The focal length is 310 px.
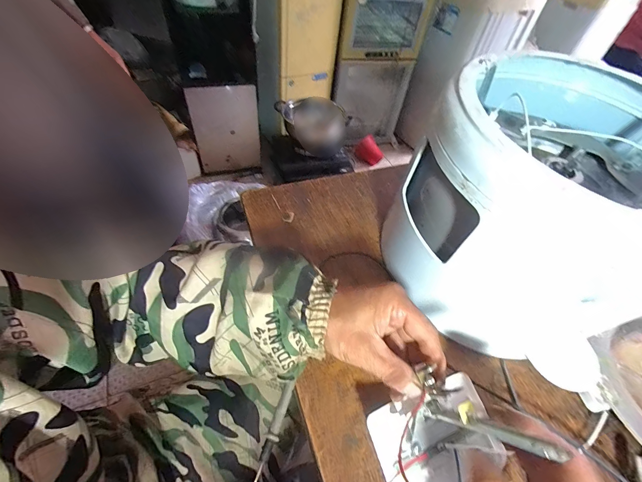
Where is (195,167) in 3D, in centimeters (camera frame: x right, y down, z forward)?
(-58.7, -34.3, 144.1)

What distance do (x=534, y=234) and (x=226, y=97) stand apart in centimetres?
128.2

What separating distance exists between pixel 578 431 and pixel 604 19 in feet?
7.797

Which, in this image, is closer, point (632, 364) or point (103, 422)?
point (632, 364)

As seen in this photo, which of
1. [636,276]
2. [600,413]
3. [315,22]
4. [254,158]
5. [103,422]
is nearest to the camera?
[636,276]

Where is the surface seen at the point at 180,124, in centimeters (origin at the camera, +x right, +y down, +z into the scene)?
(-56.9, -47.2, 125.4)

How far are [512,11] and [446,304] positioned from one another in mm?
1718

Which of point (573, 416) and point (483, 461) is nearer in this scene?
point (483, 461)

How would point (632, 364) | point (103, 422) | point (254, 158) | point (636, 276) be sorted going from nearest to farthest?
point (636, 276) < point (632, 364) < point (103, 422) < point (254, 158)

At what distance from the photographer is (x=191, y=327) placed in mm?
297

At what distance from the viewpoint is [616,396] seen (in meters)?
0.308

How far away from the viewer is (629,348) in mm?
350

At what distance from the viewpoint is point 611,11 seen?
168.6 centimetres

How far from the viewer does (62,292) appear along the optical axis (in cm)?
25.2

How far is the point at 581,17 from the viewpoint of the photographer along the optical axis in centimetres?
165.9

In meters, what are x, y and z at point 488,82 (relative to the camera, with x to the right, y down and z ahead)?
(0.165, -0.156, 0.304)

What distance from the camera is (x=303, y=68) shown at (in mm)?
1313

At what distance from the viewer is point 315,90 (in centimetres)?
146.0

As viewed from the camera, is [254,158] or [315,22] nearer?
[315,22]

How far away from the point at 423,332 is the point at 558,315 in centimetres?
11.0

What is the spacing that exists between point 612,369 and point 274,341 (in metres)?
0.361

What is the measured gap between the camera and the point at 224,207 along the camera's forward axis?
3.674ft

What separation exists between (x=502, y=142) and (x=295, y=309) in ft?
0.658
